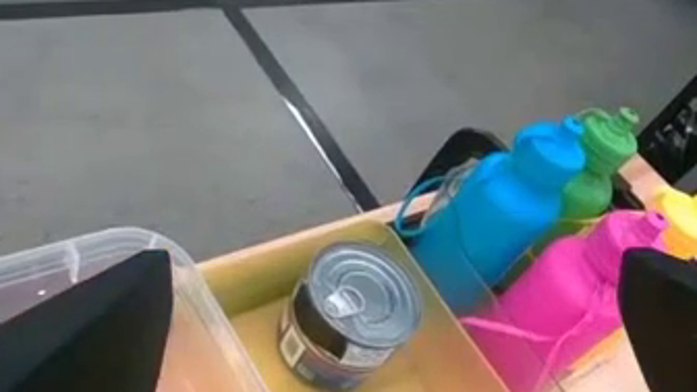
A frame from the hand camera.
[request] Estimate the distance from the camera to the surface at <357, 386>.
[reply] 505 millimetres
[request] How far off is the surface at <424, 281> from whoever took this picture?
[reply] 516 millimetres
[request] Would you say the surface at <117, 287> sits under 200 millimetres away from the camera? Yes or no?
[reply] Yes
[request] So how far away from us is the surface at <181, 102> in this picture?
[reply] 1912 millimetres
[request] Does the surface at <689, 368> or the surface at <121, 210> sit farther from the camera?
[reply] The surface at <121, 210>
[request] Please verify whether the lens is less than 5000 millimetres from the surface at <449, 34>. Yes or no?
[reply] Yes
